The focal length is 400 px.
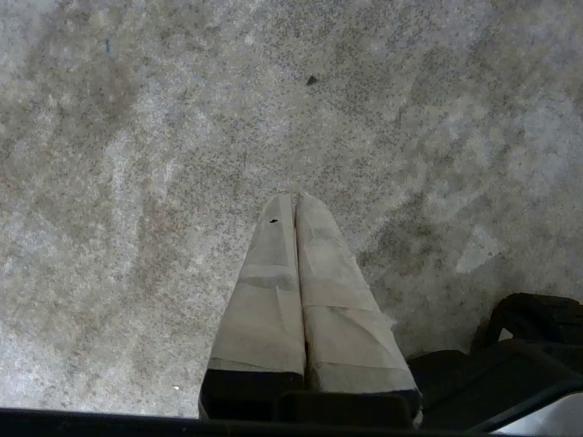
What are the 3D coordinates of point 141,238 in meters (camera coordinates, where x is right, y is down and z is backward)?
(-0.200, 0.027, -0.505)

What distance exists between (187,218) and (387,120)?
0.281 metres

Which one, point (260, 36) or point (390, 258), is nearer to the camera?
point (260, 36)

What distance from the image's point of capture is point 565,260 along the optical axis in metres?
0.549

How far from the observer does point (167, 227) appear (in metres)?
0.504

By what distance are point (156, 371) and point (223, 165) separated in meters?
0.306

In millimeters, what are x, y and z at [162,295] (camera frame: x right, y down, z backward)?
(-177, 106, -521)

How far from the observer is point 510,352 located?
355mm

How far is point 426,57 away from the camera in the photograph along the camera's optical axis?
0.490m

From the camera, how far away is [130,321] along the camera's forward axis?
1.719ft

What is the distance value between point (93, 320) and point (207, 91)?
1.135 ft

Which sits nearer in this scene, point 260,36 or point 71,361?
point 260,36

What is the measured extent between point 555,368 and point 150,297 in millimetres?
443

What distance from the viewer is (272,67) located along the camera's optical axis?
1.574 ft

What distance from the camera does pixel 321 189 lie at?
0.510 meters

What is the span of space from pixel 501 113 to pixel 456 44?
0.102 m

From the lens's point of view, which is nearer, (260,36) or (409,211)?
(260,36)

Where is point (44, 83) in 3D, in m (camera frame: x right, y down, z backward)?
(-0.308, -0.168, -0.462)

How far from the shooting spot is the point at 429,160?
513 mm

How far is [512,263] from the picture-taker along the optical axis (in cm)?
54.6

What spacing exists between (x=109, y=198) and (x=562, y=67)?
580 millimetres
